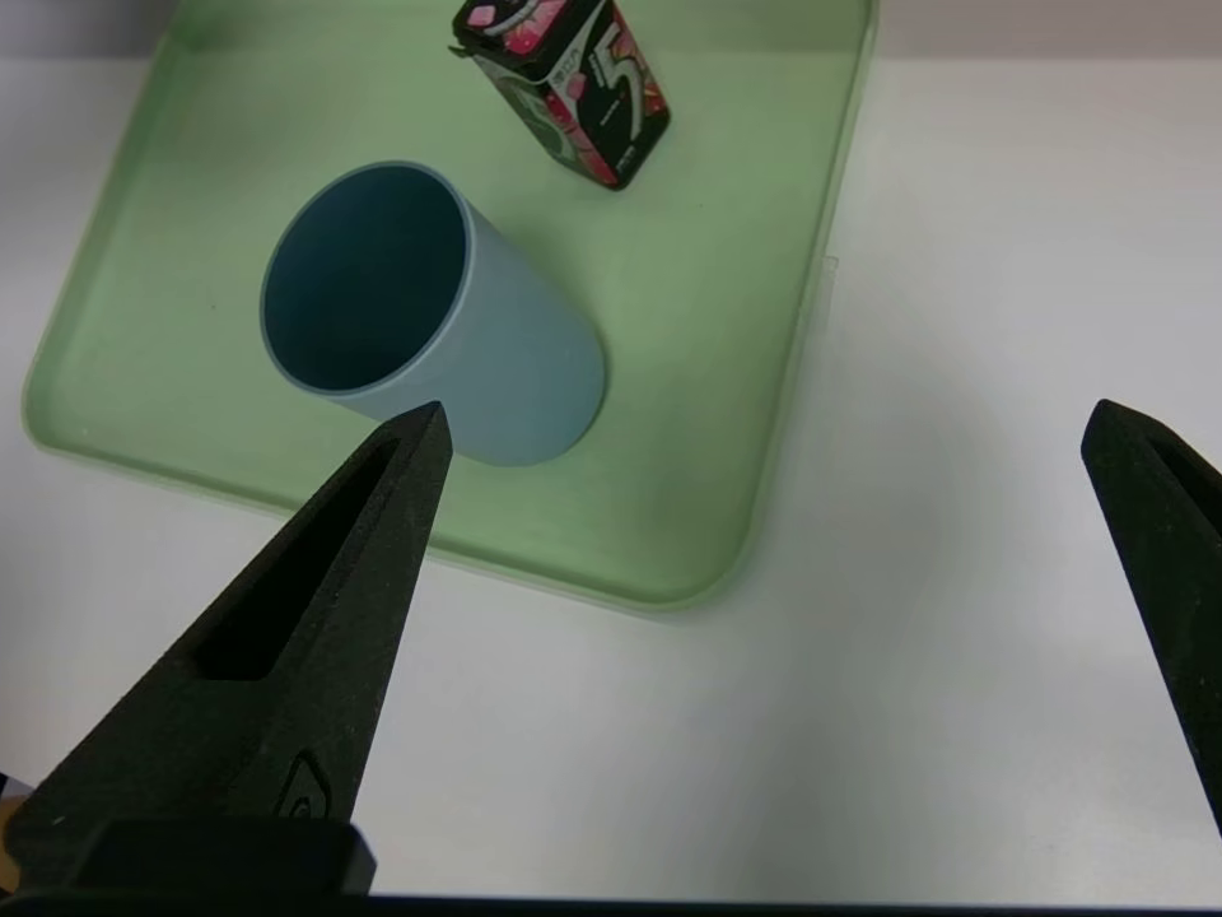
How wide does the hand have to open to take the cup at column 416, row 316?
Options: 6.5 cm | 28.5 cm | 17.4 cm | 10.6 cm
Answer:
6.5 cm
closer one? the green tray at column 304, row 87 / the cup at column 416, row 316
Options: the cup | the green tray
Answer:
the cup
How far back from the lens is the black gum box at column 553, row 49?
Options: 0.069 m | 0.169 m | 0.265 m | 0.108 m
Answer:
0.265 m
